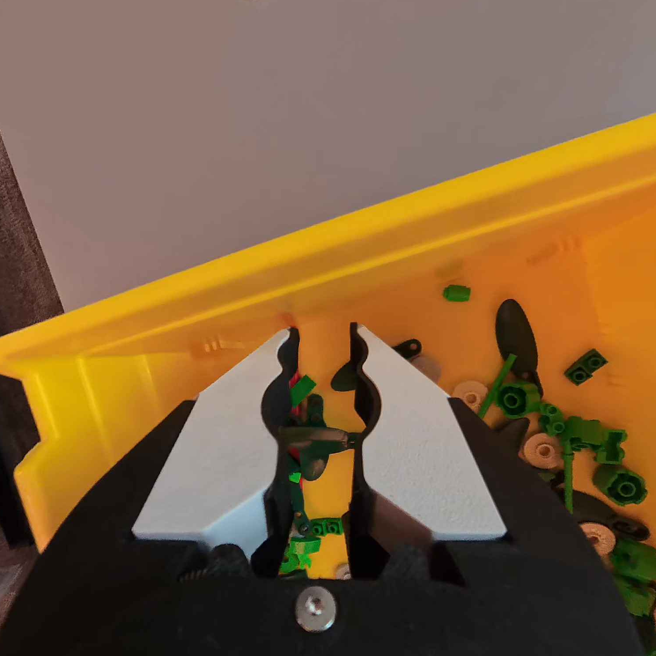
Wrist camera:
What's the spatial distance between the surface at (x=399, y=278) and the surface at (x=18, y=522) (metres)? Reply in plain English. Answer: In the real scene, the surface at (x=399, y=278) and the surface at (x=18, y=522) are separated by 1.509 metres, point to point.
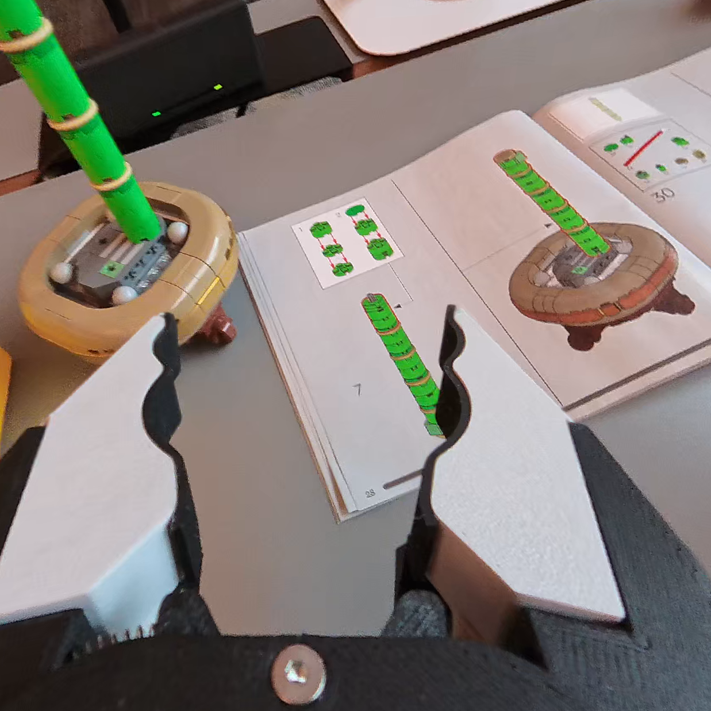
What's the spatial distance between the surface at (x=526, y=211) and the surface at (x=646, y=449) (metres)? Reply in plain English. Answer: In the real scene, the surface at (x=526, y=211) and the surface at (x=646, y=449) are separated by 0.127 metres, point to point.
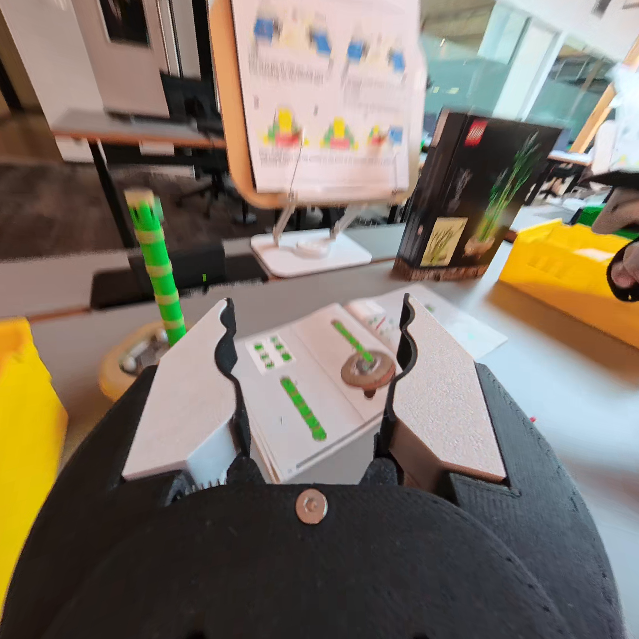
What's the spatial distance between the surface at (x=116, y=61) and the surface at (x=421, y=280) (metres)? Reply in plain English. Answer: In the real scene, the surface at (x=116, y=61) and the surface at (x=421, y=280) are separated by 4.275 metres, point to point.
